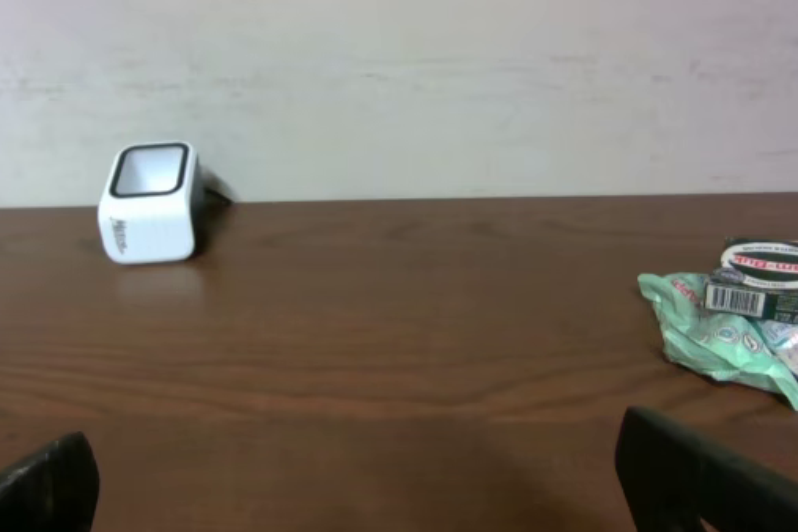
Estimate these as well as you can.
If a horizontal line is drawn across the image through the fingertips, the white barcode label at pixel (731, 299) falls above it.
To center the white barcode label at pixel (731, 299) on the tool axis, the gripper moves 0.254 m to the right and 0.078 m down.
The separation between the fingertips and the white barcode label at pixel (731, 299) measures 0.350 m.
